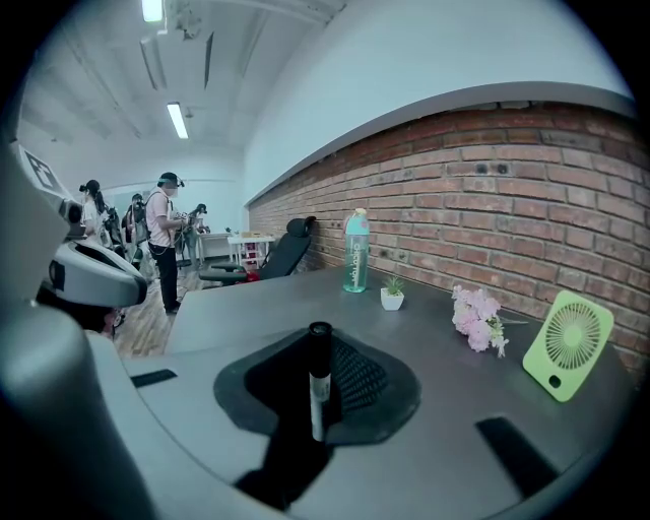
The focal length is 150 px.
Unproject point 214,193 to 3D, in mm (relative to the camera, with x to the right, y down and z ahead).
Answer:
(-2909, -1677, 3390)

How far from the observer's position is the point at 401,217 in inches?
24.89

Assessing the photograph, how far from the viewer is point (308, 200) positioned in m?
1.273

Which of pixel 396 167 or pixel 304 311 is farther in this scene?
pixel 396 167

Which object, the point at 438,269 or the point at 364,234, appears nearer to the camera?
the point at 364,234

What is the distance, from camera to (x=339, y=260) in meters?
1.019

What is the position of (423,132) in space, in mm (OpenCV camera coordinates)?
(409, -519, 470)

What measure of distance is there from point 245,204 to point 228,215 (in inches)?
27.26

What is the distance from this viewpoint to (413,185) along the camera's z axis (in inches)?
22.09

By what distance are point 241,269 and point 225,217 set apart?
3515mm

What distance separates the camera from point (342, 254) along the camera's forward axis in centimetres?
98.7

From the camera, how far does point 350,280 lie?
0.515 m

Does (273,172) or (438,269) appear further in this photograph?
(273,172)

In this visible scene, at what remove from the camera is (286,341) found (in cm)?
9.0

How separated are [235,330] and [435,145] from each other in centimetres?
89.8

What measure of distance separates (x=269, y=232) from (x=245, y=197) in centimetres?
192.6

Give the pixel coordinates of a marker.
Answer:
(318,391)

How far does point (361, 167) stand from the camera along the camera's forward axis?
77.3 cm
